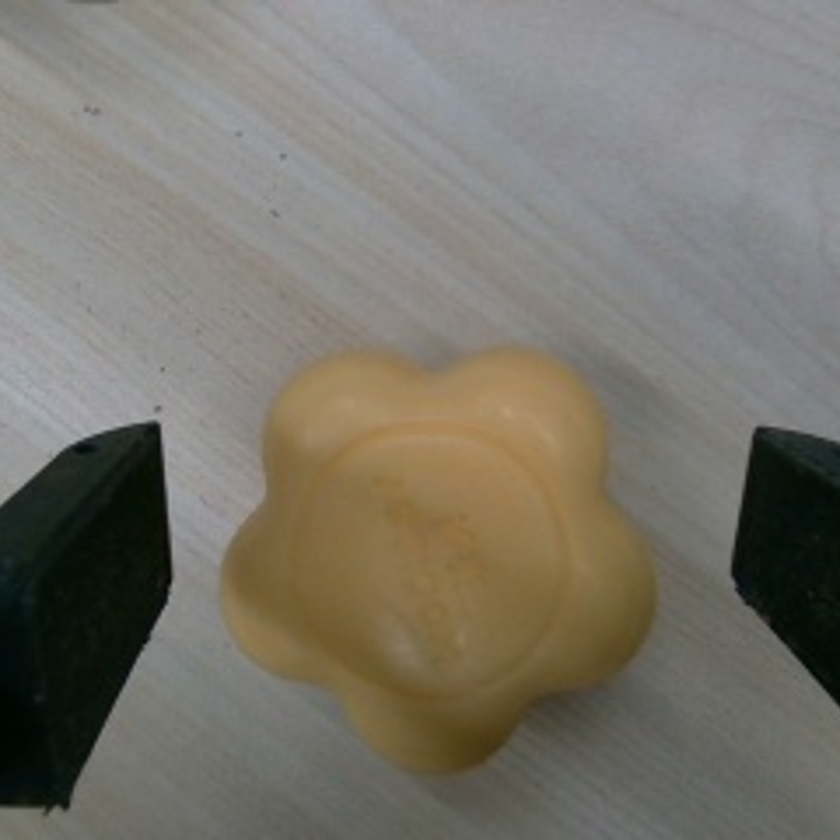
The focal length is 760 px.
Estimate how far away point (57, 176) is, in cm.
14.4
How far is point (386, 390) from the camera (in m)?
0.11
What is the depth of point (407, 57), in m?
0.14
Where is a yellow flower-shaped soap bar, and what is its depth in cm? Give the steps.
Location: (439, 575)
Edges: (361, 353), (489, 753)
Apparent span = sqrt((489 - 361)^2 + (753 - 353)^2) = 420 px
True span ≈ 6.0 cm
Distance = focal length * true span / apparent span = 760 * 6.0 / 420 = 10.9 cm
